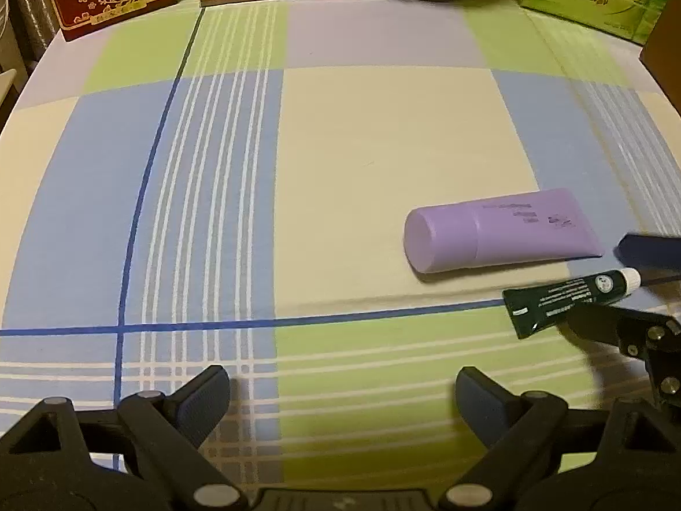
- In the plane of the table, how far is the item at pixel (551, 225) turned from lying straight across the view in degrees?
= 10
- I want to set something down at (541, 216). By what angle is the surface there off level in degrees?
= 14
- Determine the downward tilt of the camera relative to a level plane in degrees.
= 61
